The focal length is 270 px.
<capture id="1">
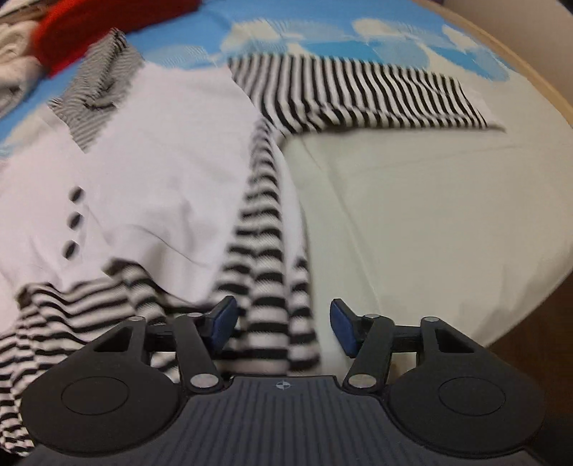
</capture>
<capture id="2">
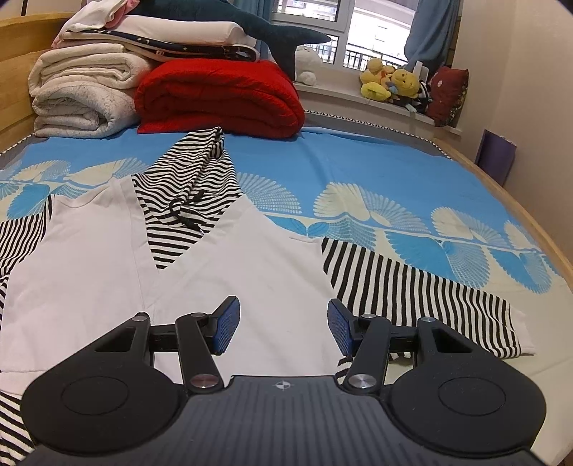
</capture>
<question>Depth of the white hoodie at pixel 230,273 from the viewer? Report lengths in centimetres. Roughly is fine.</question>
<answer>36 cm</answer>
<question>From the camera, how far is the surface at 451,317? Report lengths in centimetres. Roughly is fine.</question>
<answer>34 cm</answer>
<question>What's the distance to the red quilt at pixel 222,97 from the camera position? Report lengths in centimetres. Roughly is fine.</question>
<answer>73 cm</answer>
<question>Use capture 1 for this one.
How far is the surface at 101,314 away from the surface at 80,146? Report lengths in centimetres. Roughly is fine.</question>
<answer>27 cm</answer>
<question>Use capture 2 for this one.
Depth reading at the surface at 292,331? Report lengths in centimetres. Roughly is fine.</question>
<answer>30 cm</answer>
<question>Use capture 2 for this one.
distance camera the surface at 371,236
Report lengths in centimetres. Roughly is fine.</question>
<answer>48 cm</answer>
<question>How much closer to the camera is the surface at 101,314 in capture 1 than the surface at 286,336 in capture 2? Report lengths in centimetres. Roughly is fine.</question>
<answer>11 cm</answer>
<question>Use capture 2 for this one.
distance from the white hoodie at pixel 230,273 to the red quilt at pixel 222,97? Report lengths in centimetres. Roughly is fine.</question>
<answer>62 cm</answer>
